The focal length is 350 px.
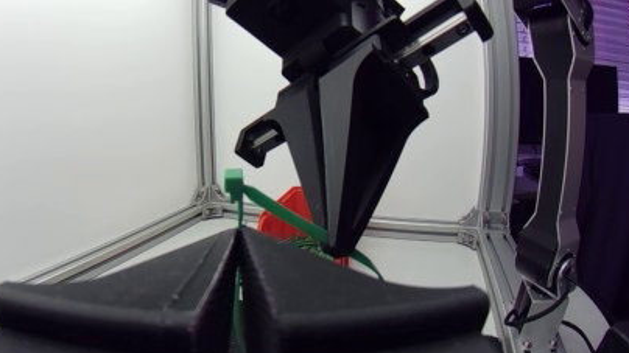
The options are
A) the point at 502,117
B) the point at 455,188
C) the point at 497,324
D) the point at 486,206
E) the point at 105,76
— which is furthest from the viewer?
the point at 455,188

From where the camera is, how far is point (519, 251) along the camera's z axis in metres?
0.365

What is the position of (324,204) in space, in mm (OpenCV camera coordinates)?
(4, 11, 141)

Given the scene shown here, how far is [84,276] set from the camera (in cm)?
52.2

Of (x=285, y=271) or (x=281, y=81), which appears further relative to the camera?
(x=281, y=81)

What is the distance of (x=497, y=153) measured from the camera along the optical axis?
2.259 ft

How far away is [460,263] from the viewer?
65.4 cm

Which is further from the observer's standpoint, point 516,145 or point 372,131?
point 516,145

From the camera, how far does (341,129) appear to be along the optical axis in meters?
0.143

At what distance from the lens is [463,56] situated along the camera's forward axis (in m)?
0.700

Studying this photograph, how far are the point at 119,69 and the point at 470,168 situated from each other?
2.586ft

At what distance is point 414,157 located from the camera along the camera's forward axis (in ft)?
2.563

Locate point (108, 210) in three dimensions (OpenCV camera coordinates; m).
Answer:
(-0.411, 0.078, 0.624)

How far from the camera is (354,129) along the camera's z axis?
145 millimetres

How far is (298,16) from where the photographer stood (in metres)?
0.176

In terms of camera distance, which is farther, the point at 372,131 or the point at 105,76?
the point at 105,76

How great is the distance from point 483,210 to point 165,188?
29.10 inches

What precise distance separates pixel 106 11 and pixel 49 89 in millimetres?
209

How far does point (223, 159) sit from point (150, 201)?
24.0cm

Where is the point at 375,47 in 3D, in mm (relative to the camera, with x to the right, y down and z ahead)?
(31, -60, 159)

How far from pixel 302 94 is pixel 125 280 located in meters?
0.138

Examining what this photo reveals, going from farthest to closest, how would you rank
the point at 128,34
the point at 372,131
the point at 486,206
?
the point at 486,206 > the point at 128,34 > the point at 372,131

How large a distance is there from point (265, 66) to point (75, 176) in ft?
1.682
